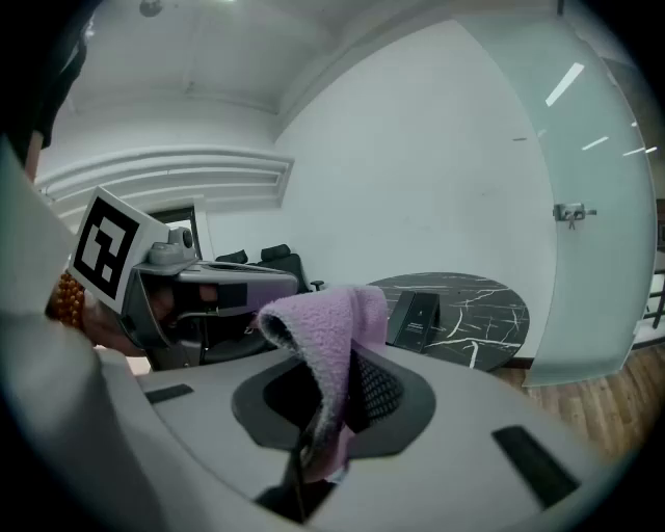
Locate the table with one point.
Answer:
(488,296)

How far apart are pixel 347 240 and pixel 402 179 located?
65.2 centimetres

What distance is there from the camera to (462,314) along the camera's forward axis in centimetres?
42.7

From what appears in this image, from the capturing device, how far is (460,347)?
1.007 ft

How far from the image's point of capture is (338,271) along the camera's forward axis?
150.5 cm

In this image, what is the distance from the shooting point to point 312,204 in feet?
5.08

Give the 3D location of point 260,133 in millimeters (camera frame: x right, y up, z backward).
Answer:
(-993, 1676, -1539)

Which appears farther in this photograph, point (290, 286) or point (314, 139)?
point (314, 139)

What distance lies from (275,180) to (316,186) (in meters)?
0.70

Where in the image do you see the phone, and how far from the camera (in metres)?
(411, 315), 0.406 metres

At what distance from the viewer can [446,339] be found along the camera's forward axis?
353 mm

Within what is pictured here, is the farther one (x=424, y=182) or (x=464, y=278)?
(x=424, y=182)

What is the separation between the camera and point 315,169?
1.41m

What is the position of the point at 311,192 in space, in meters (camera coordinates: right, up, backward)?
(-0.275, 0.738, -1.518)

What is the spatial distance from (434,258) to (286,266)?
4.947 feet

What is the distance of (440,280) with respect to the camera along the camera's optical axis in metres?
0.75

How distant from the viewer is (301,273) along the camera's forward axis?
6.290 feet

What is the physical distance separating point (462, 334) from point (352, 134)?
1451mm

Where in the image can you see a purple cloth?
(324, 317)

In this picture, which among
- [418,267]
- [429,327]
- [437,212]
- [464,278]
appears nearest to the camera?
[429,327]
